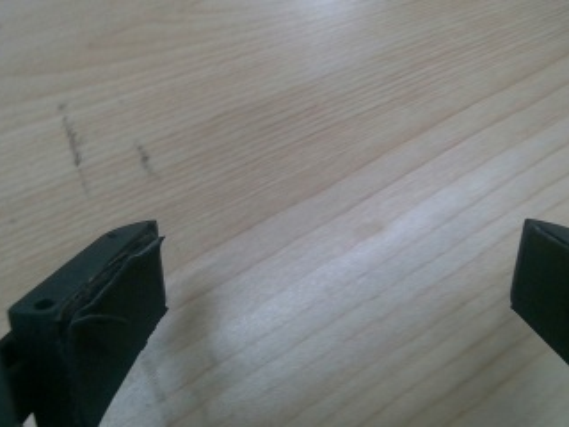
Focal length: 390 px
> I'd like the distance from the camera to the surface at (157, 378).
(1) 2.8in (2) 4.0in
2
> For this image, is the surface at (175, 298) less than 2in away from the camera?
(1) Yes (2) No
2
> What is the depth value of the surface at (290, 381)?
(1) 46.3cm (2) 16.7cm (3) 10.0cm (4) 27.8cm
3
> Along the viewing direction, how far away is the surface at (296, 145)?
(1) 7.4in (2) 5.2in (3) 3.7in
2
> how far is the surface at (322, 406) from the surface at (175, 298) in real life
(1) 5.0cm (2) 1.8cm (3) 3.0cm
1
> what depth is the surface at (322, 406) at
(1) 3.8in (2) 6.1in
1
